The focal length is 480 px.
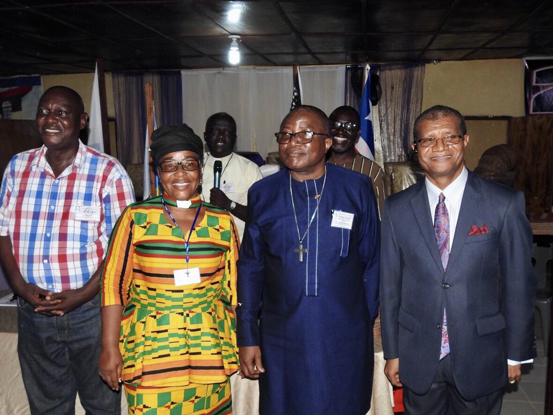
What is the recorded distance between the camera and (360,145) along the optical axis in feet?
15.1

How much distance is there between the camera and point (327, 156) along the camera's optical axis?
3.51 meters

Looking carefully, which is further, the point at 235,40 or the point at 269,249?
the point at 235,40

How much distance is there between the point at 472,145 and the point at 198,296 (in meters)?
8.15

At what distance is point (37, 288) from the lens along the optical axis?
7.41ft

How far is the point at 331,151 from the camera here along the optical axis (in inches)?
141

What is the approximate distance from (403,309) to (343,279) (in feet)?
0.94

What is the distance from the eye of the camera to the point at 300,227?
2.04 m

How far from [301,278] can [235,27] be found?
479 centimetres

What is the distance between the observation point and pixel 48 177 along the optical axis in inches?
91.5

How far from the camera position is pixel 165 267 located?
1904 millimetres

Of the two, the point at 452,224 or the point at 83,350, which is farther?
the point at 83,350

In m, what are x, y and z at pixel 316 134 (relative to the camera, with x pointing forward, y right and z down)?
(2.01, 0.17, -0.31)

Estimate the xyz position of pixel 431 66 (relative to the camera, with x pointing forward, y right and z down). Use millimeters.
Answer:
(8820, 2835, -2579)

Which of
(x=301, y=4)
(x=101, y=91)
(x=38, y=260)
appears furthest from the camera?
(x=301, y=4)

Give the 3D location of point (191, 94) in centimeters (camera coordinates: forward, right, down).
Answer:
(937, -166, -221)

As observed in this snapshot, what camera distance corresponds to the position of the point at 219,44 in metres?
7.02

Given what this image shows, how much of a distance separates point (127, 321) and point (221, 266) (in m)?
0.44

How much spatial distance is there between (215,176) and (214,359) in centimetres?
185

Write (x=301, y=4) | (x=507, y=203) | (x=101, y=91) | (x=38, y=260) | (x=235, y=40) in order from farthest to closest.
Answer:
(x=235, y=40)
(x=301, y=4)
(x=101, y=91)
(x=38, y=260)
(x=507, y=203)

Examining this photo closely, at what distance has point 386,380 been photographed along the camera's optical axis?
2500 millimetres

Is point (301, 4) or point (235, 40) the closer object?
point (301, 4)

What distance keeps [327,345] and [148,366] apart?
2.37 feet
